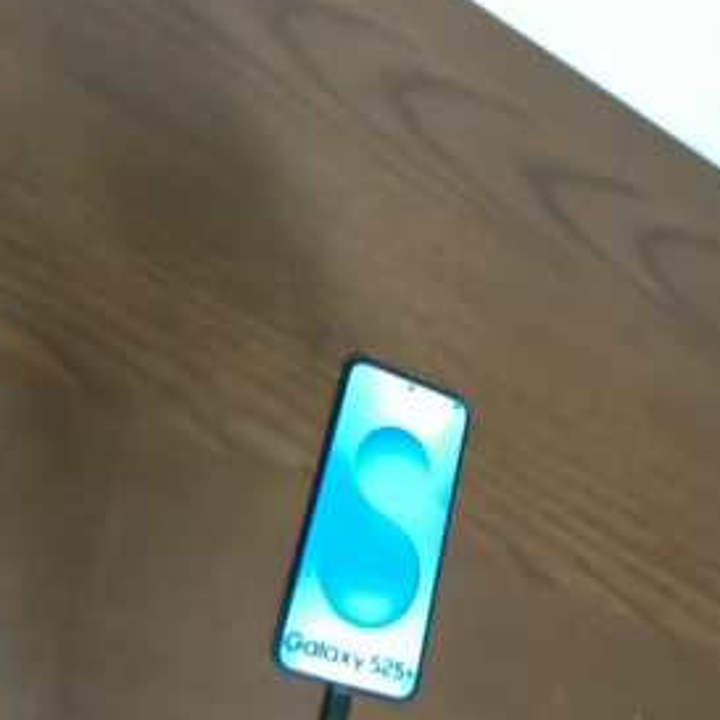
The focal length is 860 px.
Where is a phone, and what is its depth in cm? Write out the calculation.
Location: (354, 618)
Endpoints: (341, 683), (417, 381)
Span in the image = sqrt((417 - 341)^2 + (683 - 381)^2) = 311 px
True span ≈ 15.4 cm
Depth = focal length * true span / span in the image = 860 * 15.4 / 311 = 42.6 cm
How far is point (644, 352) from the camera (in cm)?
55.5
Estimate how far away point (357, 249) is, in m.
0.474
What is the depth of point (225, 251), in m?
0.437
